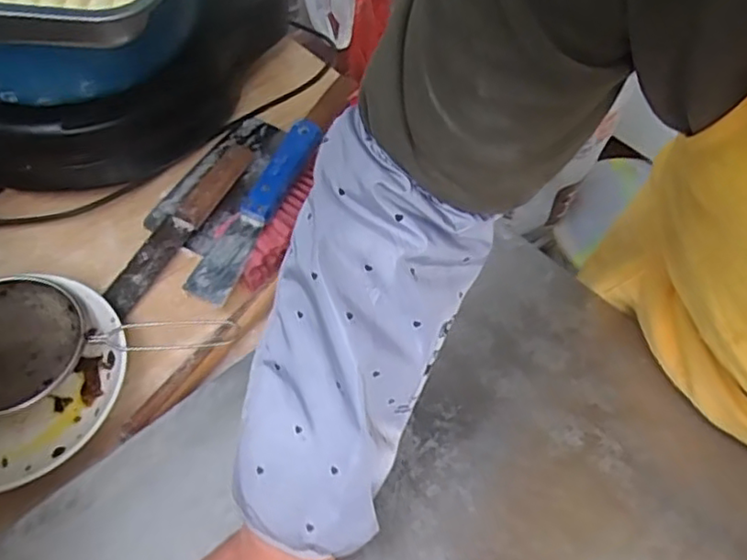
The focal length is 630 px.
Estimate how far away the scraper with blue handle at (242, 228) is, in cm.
62.5
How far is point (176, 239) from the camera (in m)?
0.637
